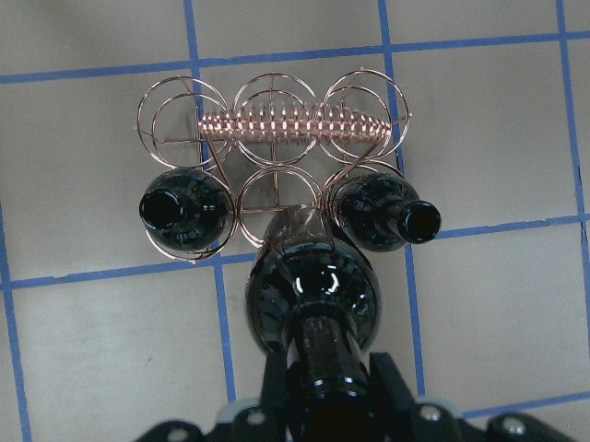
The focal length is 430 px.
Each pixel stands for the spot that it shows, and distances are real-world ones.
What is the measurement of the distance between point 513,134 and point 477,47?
120 mm

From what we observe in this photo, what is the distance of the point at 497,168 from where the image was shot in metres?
0.543

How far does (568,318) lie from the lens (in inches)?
21.93

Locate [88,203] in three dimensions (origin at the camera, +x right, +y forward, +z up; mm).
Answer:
(-248, 499, 17)

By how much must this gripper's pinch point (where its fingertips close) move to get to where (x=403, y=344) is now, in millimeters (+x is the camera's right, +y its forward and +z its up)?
(119, 379, -100)

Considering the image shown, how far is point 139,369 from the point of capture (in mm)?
510

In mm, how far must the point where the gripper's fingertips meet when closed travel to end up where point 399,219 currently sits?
150

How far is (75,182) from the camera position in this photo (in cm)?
49.7

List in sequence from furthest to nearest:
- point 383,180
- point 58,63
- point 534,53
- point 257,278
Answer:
point 534,53
point 58,63
point 383,180
point 257,278

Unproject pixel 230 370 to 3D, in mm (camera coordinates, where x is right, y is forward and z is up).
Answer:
(-85, 520, -186)

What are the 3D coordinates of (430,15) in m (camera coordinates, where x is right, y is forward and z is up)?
(0.163, 0.530, 0.253)

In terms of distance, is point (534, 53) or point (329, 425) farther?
point (534, 53)

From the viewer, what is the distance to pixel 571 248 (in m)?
0.554

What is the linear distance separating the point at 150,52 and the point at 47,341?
36.1cm

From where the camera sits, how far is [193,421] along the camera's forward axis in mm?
517

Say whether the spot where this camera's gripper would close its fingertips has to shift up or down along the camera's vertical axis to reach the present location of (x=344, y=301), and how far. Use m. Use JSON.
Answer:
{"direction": "up", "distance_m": 0.022}

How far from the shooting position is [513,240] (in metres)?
0.547

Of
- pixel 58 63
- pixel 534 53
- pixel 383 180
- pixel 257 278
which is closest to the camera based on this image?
pixel 257 278

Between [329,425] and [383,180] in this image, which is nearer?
[329,425]

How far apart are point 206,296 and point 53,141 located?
25.4 centimetres

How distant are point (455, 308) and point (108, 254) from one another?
43.3 cm

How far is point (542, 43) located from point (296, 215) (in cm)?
43.9

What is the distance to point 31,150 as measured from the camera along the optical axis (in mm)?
492

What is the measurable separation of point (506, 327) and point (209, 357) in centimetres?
37.9

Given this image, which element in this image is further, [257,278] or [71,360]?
[71,360]

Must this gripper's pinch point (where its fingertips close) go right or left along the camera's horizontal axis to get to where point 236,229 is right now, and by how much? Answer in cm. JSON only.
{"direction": "left", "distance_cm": 8.8}

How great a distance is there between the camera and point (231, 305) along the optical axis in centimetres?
51.7
